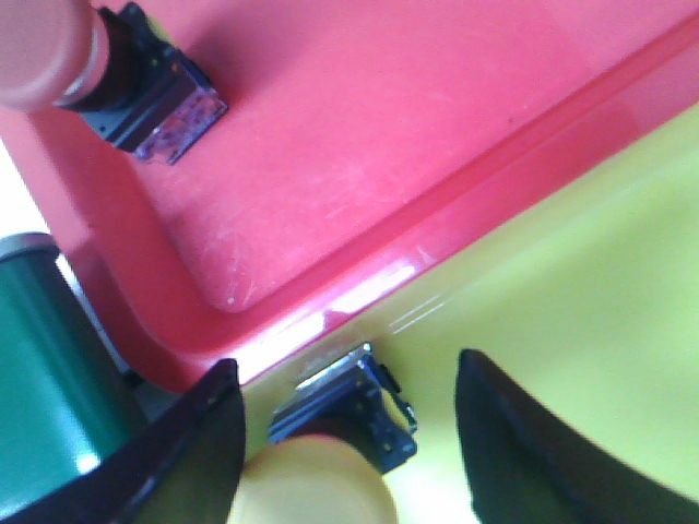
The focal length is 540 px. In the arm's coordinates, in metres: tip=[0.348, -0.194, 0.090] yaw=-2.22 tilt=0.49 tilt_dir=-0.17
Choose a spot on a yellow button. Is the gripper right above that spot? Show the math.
Yellow button: pixel (329, 471)
Going straight down, the gripper lands at: (408, 353)
Error right in the image ≈ -0.005 m
Error up in the image ≈ -0.012 m
Image right, in the arm's axes = (cos(yaw), sin(yaw)) = (cos(-2.22), sin(-2.22)) = (-0.605, -0.797)
Image up, in the arm's axes = (-sin(yaw), cos(yaw)) = (0.797, -0.605)
Move = error right × image right + error up × image up = -0.005 × (-0.605, -0.797) + (-0.012) × (0.797, -0.605) = (-0.007, 0.011) m
Target = tip + move = (0.348, -0.194) + (-0.007, 0.011) = (0.341, -0.183) m
Length of the move = √((-0.007)² + 0.011²) = 0.013 m
Lined up (within 0.02 m)? 0.013 < 0.02, so yes
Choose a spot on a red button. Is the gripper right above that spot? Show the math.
Red button: pixel (104, 66)
Going straight down, the gripper lands at: (408, 353)
Error right in the image ≈ -0.068 m
Error up in the image ≈ 0.084 m
Image right, in the arm's axes = (cos(yaw), sin(yaw)) = (cos(-2.22), sin(-2.22)) = (-0.605, -0.797)
Image up, in the arm's axes = (-sin(yaw), cos(yaw)) = (0.797, -0.605)
Move = error right × image right + error up × image up = -0.068 × (-0.605, -0.797) + 0.084 × (0.797, -0.605) = (0.108, 0.003) m
Target = tip + move = (0.348, -0.194) + (0.108, 0.003) = (0.456, -0.191) m
Length of the move = √(0.108² + 0.003²) = 0.108 m
Lined up (within 0.02 m)? 0.108 ≥ 0.02, so no
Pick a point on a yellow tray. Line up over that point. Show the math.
Yellow tray: pixel (568, 284)
Going straight down, the gripper lands at: (408, 353)
Error right in the image ≈ 0.053 m
Error up in the image ≈ 0.024 m
Image right, in the arm's axes = (cos(yaw), sin(yaw)) = (cos(-2.22), sin(-2.22)) = (-0.605, -0.797)
Image up, in the arm's axes = (-sin(yaw), cos(yaw)) = (0.797, -0.605)
Move = error right × image right + error up × image up = 0.053 × (-0.605, -0.797) + 0.024 × (0.797, -0.605) = (-0.013, -0.057) m
Target = tip + move = (0.348, -0.194) + (-0.013, -0.057) = (0.335, -0.251) m
Length of the move = √((-0.013)² + (-0.057)²) = 0.058 m
Lined up to begin with (within 0.02 m)? 0.058 ≥ 0.02, so no
